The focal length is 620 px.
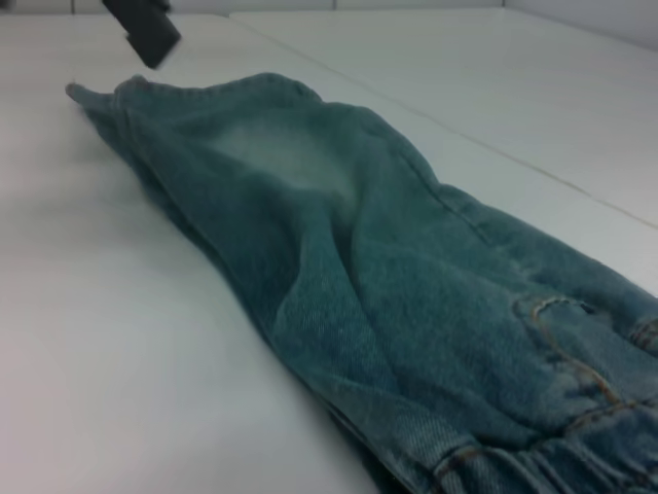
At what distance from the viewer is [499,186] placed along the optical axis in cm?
46.1

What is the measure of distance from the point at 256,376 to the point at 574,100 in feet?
1.85

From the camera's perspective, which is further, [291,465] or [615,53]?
[615,53]

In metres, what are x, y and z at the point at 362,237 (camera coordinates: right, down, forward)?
(0.015, -0.006, 0.347)

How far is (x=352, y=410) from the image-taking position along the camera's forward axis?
0.24m

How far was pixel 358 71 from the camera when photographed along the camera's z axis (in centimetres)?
69.6

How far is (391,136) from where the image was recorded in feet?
1.51

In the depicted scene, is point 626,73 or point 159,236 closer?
point 159,236

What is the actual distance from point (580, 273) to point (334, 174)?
168mm

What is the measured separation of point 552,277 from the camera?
0.34 meters

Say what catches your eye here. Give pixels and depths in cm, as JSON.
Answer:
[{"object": "shorts", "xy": [360, 258], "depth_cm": 32.6}]

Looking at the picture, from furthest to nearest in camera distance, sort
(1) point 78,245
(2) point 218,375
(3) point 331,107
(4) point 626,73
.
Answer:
(4) point 626,73 → (3) point 331,107 → (1) point 78,245 → (2) point 218,375

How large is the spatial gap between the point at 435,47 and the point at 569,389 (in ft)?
2.22

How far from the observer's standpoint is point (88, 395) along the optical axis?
0.25 meters

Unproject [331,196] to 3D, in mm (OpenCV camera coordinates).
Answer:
(-3, -33, 388)

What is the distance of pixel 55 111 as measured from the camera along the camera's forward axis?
0.49 m

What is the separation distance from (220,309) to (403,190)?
0.521 ft

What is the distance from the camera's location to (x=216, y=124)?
46.7 cm
